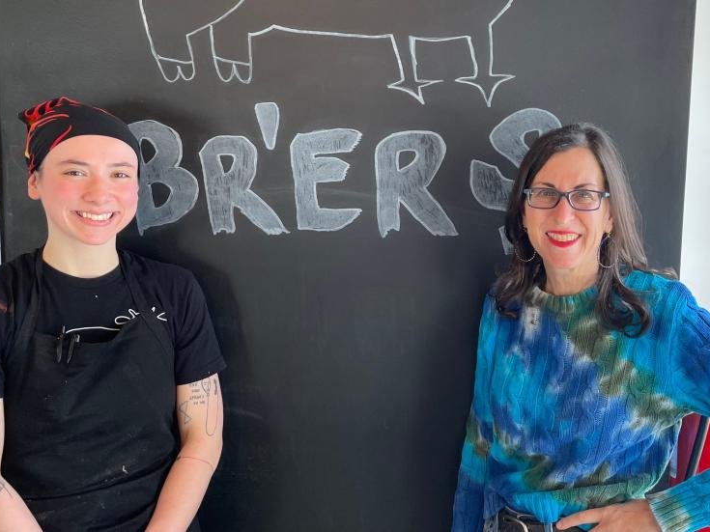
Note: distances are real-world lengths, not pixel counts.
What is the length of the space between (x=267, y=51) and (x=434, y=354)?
0.89m

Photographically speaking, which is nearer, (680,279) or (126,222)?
(126,222)

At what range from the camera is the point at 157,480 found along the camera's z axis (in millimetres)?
1412

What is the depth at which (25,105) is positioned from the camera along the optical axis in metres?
1.61

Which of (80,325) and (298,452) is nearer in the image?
(80,325)

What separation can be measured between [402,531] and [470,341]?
1.81 ft

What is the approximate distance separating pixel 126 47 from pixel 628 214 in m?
1.27

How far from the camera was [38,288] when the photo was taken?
1.36 meters

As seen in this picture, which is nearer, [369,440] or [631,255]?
[631,255]

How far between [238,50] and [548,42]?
2.56ft

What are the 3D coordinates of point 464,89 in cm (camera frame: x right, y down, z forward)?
(28, -45, 160)

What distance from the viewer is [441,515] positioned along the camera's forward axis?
67.0 inches

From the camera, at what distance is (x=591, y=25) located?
1.59 m

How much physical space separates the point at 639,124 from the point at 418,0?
25.2 inches

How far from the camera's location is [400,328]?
1678mm

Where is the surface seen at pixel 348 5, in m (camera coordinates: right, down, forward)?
(-0.02, -0.65, 1.58)

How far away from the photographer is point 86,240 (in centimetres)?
135

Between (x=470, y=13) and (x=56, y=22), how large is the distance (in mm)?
1039

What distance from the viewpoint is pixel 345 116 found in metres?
1.61

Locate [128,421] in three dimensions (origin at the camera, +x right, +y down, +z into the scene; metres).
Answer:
(-0.48, 0.33, 1.36)

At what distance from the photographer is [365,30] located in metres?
1.59
